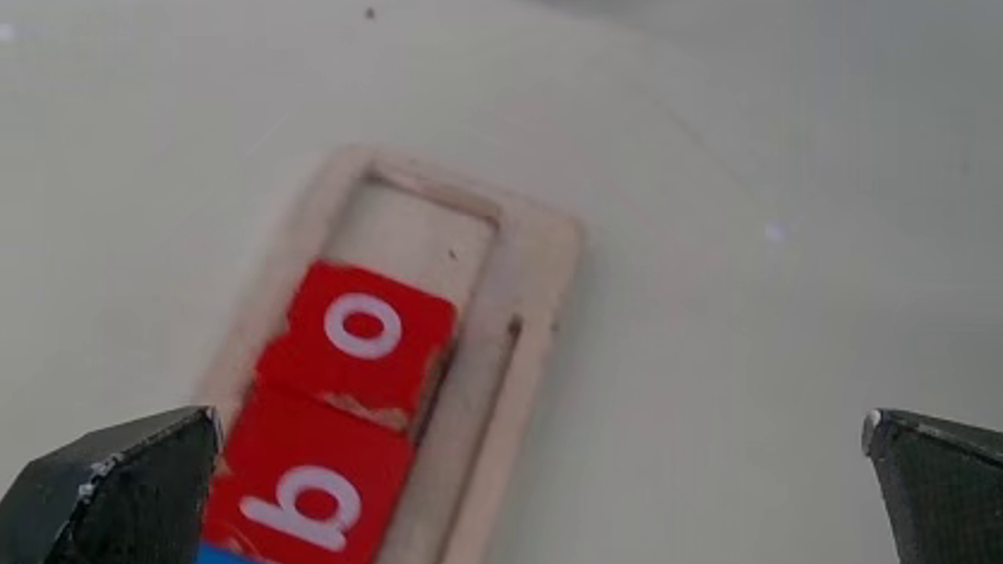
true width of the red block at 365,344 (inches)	1.2
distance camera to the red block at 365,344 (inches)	7.1
